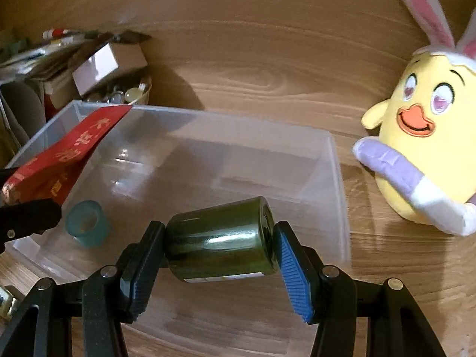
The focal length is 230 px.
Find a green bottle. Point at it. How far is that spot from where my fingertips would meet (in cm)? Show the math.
Where the fingertips would meet: pixel (219, 233), depth ≈ 12.9 cm
Green bottle: pixel (218, 242), depth ≈ 9.9 cm
Ahead = object depth − fingertip depth = 9.9 − 12.9 = -3.0 cm
Right of the fingertips ≈ -0.1 cm
Down from the fingertips ≈ -0.4 cm
Straight-line distance = √(ahead² + right² + down²) = √((-3.0)² + (-0.1)² + (-0.4)²) = 3.0 cm
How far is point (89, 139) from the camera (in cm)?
15.4
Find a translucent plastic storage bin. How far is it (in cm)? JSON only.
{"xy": [162, 163], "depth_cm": 23.6}
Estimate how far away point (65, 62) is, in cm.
21.8
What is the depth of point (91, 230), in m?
0.17
